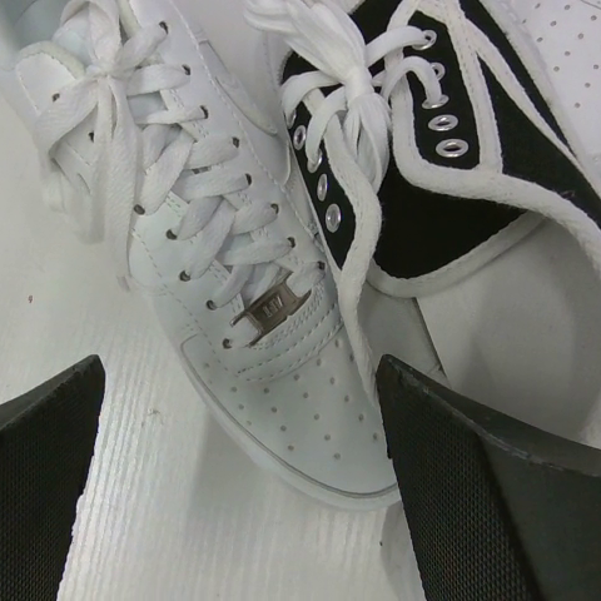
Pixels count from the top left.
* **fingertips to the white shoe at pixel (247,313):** 2 centimeters
